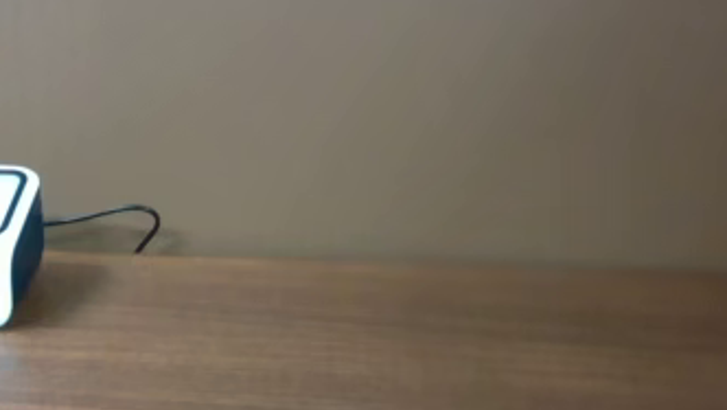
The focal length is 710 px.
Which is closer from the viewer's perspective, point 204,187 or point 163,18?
point 163,18

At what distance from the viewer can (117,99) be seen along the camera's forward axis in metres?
0.578

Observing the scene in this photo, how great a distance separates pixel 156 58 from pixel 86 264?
7.24 inches

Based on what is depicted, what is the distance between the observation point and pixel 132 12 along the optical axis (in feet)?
1.826

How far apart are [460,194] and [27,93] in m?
0.378

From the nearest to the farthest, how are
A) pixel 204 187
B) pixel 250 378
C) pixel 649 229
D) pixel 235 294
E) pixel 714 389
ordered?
pixel 250 378 < pixel 714 389 < pixel 235 294 < pixel 204 187 < pixel 649 229

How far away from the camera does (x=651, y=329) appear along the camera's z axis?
56.3 cm

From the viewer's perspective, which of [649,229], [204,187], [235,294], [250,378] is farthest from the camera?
[649,229]

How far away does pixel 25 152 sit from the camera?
0.583 m

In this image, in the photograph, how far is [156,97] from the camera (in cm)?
58.1

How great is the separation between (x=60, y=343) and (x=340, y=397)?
7.83 inches

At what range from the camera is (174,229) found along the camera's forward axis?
0.620 meters

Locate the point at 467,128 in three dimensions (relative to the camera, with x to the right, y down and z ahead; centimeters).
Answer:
(8.1, -6.1, 61.6)

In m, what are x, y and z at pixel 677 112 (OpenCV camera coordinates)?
(0.245, -0.071, 0.628)

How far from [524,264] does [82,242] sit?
39.8cm

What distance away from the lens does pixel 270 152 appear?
0.605 m

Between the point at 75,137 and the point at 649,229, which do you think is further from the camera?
the point at 649,229

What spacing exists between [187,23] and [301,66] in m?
0.097

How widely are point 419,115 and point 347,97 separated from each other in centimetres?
6.1

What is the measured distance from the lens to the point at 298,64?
0.584 metres

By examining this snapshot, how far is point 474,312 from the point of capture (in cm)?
56.3

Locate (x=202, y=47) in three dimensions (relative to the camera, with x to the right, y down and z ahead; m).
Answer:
(-0.131, -0.127, 0.572)
